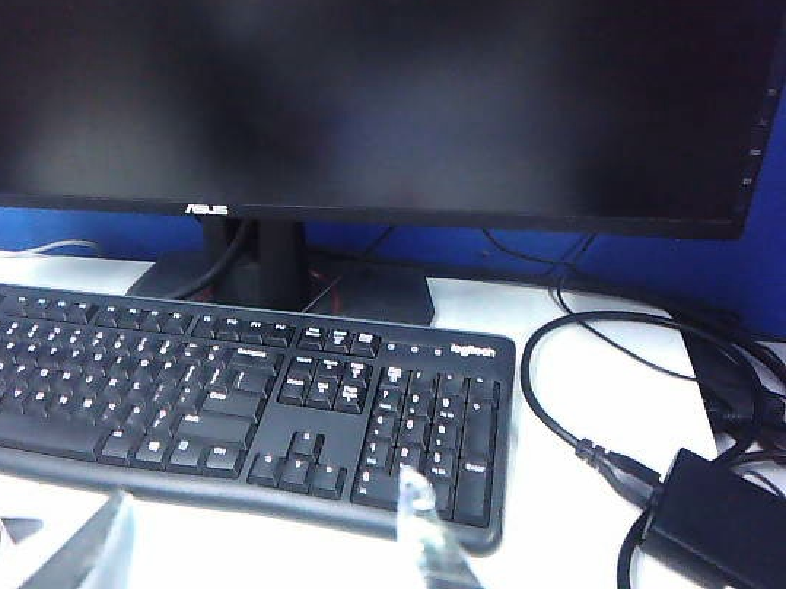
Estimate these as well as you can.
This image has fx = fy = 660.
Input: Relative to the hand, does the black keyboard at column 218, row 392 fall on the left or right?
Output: To center on the black keyboard at column 218, row 392, the arm must translate left.
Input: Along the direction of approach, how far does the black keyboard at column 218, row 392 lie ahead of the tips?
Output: In the pointing direction, the distance still to close between the jaws and the black keyboard at column 218, row 392 is 0.259 m.
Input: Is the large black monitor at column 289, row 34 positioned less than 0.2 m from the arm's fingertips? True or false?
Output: false
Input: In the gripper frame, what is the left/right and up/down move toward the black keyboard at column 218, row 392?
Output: Aligning the claw with the black keyboard at column 218, row 392 in the tool frame takes 0.070 m to the left and 0.238 m down.
